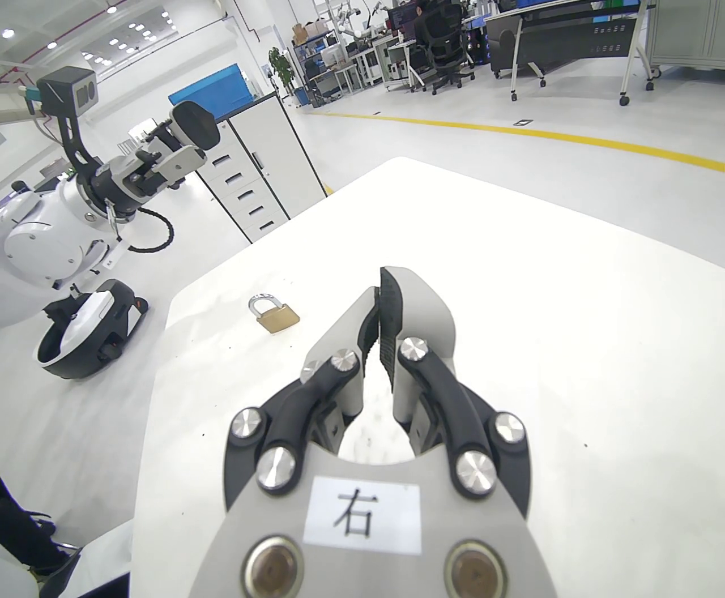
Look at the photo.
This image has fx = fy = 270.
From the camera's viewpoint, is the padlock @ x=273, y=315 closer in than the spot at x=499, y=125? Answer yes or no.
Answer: yes
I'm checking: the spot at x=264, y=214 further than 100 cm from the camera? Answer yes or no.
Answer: yes
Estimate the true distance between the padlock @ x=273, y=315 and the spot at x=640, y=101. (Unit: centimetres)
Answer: 282.6
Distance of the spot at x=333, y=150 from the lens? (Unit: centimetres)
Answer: 360.8
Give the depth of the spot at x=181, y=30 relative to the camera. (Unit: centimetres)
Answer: 430.5
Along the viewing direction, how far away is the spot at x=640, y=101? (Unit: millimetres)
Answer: 1745
